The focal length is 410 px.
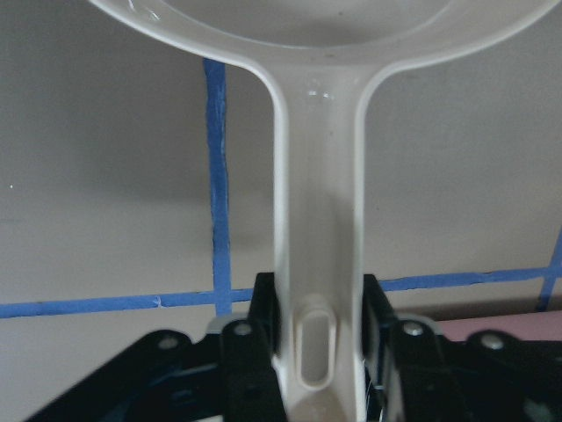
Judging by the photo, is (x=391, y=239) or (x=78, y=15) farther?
(x=391, y=239)

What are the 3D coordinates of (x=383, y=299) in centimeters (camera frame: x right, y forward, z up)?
(3.2, 13.2, -2.9)

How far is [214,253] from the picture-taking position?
23.5 centimetres

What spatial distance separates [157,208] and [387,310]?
0.143 metres

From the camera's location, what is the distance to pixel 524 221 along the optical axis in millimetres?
260

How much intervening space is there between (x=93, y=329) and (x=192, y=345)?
6.48 inches

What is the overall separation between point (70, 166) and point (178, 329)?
0.367ft

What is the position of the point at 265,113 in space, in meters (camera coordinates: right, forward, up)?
(-0.010, 0.212, 0.050)

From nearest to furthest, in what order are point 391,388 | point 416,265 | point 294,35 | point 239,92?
1. point 391,388
2. point 294,35
3. point 239,92
4. point 416,265

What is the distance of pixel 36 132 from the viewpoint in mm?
199

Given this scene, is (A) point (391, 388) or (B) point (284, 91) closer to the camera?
(A) point (391, 388)

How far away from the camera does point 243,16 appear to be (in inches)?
6.69

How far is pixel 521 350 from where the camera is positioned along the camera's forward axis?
0.101 meters

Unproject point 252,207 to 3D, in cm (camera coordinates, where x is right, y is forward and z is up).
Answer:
(-1.8, 22.9, 0.1)

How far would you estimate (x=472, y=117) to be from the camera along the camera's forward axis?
0.232 m

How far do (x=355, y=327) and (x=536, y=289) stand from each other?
206mm

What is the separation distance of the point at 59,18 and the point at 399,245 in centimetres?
21.6

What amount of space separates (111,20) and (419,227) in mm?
200

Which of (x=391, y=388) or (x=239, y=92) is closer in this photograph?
(x=391, y=388)

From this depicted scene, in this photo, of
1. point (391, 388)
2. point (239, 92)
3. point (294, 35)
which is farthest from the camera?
point (239, 92)

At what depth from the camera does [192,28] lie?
0.159m

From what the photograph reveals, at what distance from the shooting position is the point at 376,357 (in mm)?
121

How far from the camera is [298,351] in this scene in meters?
0.145
